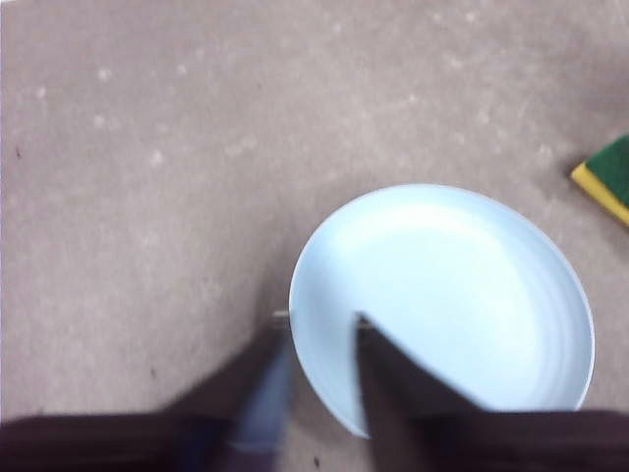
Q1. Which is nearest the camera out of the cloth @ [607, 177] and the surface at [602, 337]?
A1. Between the cloth @ [607, 177] and the surface at [602, 337], the one that comes first in depth is the surface at [602, 337].

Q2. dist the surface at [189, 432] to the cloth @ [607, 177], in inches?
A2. In the real scene, the surface at [189, 432] and the cloth @ [607, 177] are separated by 15.8 inches, point to point.

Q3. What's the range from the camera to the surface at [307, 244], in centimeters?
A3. The surface at [307, 244] lies at roughly 35.9 centimeters from the camera.

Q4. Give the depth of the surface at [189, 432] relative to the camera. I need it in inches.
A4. The distance between the lens and the surface at [189, 432] is 2.3 inches.

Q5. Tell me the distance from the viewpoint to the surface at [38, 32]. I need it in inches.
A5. The camera is separated from the surface at [38, 32] by 20.5 inches.

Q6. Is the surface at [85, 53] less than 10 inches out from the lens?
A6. no

